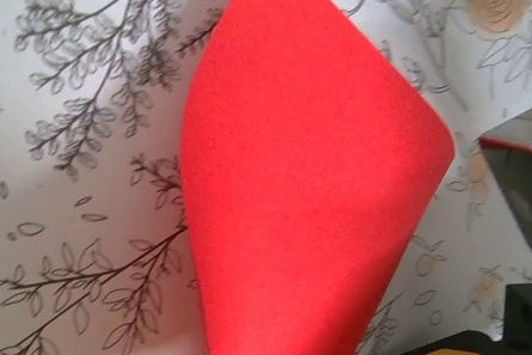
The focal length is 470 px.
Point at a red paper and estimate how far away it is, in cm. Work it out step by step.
Pixel: (316, 157)
Edge pixels: (209, 340), (363, 34)
Span in pixels = √((363 - 209)² + (340 - 34)²) = 343 px
Real span ≈ 9.2 cm
Distance from the camera = focal length × real span / span in pixels = 470 × 9.2 / 343 = 12.6 cm
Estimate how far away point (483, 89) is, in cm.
16.4
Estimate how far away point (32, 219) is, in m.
0.10
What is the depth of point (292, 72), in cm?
11.9
